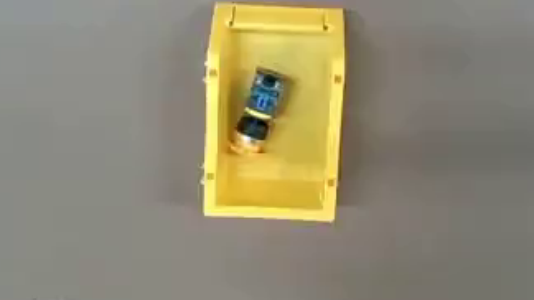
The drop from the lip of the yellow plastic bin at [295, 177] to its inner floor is 7 centimetres.
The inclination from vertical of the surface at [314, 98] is 88°.
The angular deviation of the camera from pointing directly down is 15°.
